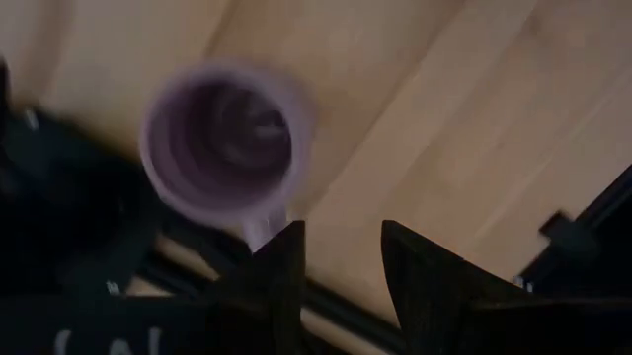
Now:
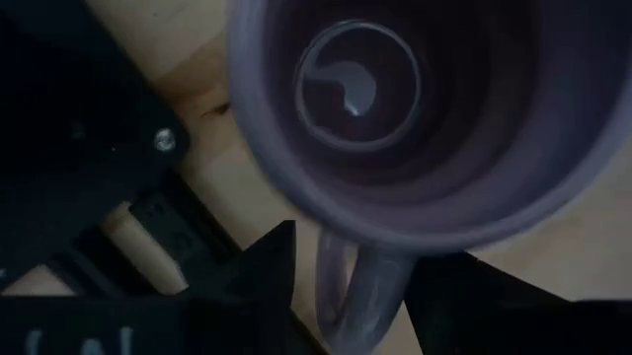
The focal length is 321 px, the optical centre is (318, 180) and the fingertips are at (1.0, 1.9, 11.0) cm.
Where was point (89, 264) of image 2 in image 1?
[156, 275]
